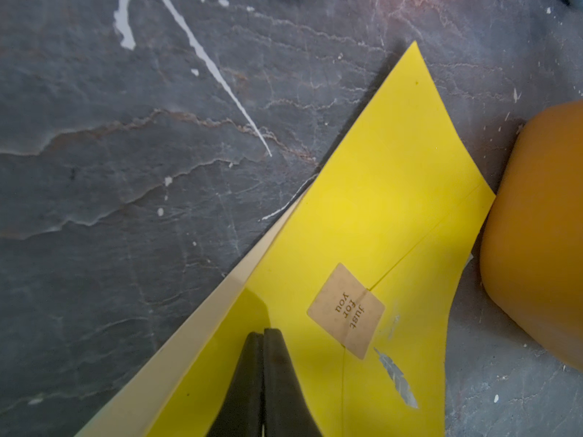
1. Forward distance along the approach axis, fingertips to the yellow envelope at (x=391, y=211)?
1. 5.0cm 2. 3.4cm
1.
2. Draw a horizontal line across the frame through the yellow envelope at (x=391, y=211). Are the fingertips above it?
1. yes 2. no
2.
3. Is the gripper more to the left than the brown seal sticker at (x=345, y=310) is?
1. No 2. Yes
2.
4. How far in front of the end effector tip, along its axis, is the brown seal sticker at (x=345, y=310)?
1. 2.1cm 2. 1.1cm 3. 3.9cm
1.
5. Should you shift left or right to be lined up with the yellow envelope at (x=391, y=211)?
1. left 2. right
2.
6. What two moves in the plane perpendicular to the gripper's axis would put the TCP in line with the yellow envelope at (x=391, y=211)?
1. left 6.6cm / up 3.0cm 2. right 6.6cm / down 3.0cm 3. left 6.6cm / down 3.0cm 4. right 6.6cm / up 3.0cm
4.
